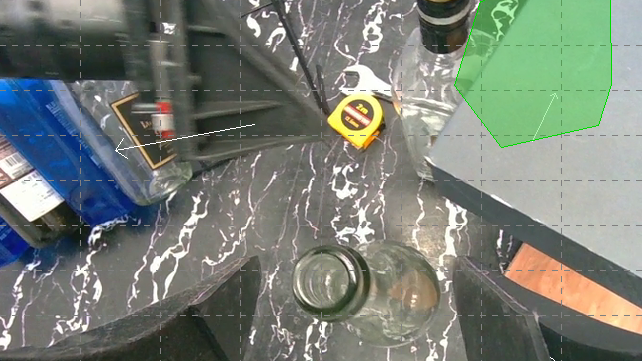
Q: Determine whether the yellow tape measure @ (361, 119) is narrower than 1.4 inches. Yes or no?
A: No.
